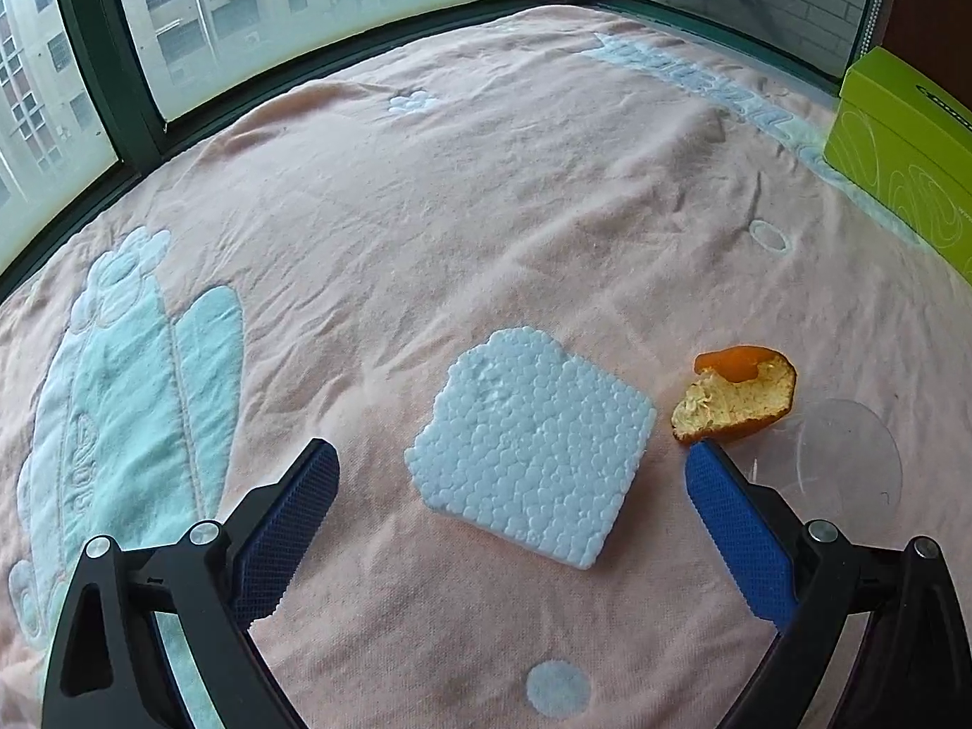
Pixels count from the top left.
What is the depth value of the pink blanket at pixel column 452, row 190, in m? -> 0.227
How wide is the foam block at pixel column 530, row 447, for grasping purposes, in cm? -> 6.1
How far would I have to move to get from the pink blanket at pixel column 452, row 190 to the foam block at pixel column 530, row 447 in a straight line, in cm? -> 15.7
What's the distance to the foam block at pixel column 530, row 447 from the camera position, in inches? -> 4.6
